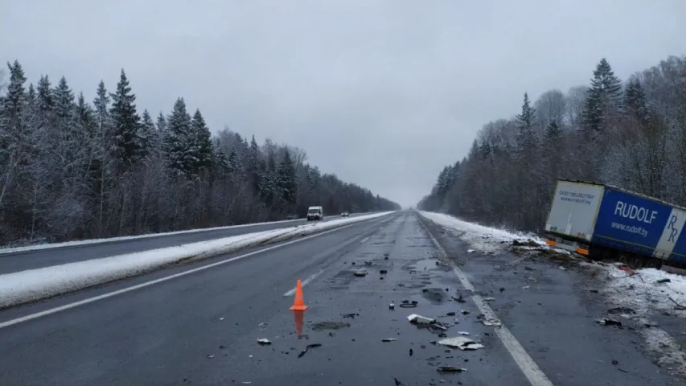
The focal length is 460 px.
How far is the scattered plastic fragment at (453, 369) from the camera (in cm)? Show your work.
Edges: (437, 369), (465, 369)
Physical size ≈ 30.0 cm
Size in pixels = 465 − 437 = 28 px
Depth = focal length × physical size ÷ size in pixels = 460 × 30.0 ÷ 28 = 492.9 cm
